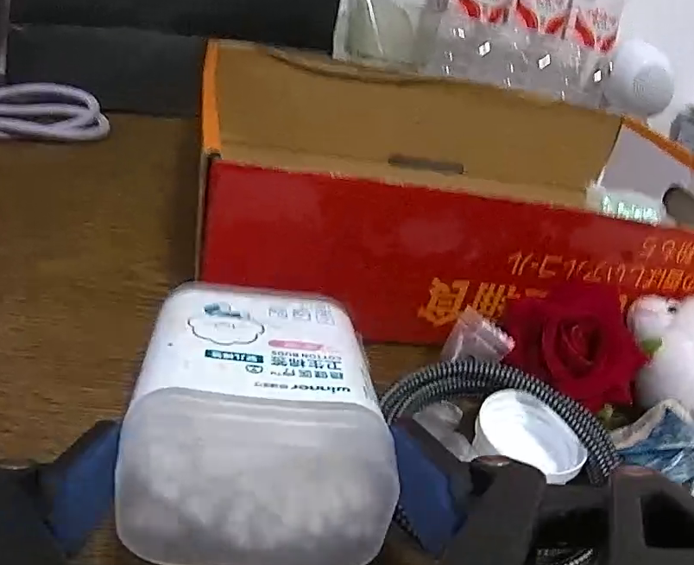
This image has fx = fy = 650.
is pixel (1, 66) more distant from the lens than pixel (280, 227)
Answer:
yes
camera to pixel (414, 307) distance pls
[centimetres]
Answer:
It's about 25.2 cm away.
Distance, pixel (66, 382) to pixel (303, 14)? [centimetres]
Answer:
~35.7 cm
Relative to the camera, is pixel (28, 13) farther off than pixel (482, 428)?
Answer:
yes
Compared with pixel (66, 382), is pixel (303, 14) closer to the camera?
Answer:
no
